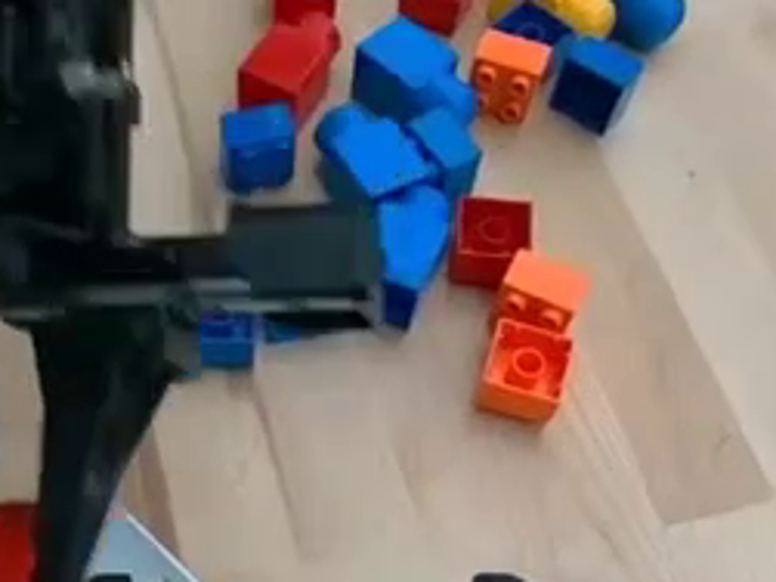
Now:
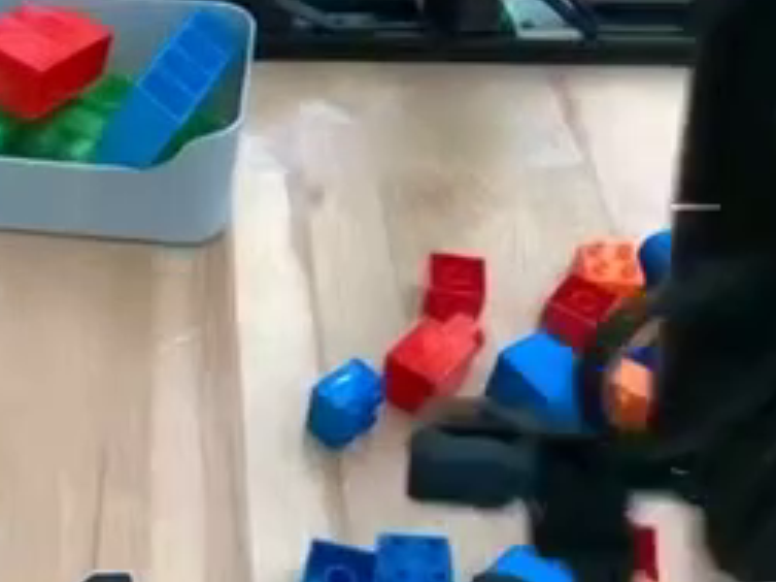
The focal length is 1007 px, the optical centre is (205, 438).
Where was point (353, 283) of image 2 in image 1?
[197, 2]
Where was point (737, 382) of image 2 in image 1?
moved
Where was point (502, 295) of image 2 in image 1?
out of view
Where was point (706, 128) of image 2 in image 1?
moved
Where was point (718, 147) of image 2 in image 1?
moved
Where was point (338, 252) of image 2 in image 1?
out of view
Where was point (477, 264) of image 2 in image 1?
out of view
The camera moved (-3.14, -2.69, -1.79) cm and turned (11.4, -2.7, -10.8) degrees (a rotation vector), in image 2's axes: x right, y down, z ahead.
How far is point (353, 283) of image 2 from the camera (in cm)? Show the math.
Match in image 1: (197, 2)
Lens distortion: small
Without the rotation = (197, 2) rotated by (-11.4, 2.7, 10.8) degrees = (302, 232)
Parallax in x = 302 − 353 = -51 px
Pixels from centre = 302 − 205 = 97 px
Depth = (focal length × move right − pixels from centre × move ahead) ÷ parallax = (1007 × (-3.14) − 97 × (-1.79)) ÷ (-51) = (-3161.98 − (-173.63)) ÷ (-51) = -2988.35 ÷ (-51) = 58.6 cm
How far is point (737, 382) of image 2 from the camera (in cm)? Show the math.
Match in image 1: it moved, so can't triangulate
Depth ≈ 22.3 cm
